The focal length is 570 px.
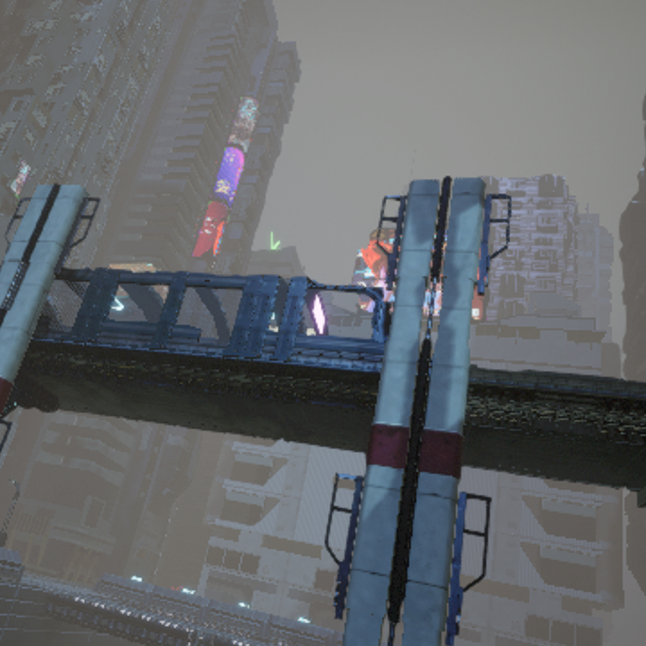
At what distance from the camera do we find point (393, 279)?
17306mm

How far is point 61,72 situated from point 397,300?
63797 millimetres

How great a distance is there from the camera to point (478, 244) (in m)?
17.3

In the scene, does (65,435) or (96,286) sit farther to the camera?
(65,435)

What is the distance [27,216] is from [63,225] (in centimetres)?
178

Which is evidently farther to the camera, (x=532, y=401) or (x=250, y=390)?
(x=250, y=390)

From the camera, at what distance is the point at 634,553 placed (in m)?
75.9

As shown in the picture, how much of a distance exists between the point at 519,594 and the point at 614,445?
68.1 metres

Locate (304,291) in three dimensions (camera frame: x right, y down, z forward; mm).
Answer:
(-728, -917, 18621)

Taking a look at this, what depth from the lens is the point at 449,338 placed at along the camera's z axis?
1583 centimetres

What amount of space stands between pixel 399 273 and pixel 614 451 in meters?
7.41

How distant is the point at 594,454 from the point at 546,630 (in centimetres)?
6481

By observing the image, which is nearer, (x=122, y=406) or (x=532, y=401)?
(x=532, y=401)

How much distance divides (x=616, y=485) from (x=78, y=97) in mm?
63477

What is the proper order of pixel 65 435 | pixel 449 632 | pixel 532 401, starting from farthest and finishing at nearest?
pixel 65 435, pixel 532 401, pixel 449 632

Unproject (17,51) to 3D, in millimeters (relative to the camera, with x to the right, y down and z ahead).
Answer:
(-37302, -32656, 68113)

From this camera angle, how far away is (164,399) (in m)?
19.4

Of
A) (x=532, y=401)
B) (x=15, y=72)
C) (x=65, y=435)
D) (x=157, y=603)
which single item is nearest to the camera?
(x=532, y=401)

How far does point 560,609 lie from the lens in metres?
70.2

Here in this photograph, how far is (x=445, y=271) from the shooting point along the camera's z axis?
16.8m

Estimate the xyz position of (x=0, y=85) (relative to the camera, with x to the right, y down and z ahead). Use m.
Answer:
(-36.59, -26.66, 62.95)

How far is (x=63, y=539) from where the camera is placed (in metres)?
64.0

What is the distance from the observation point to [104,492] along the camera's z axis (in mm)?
72556
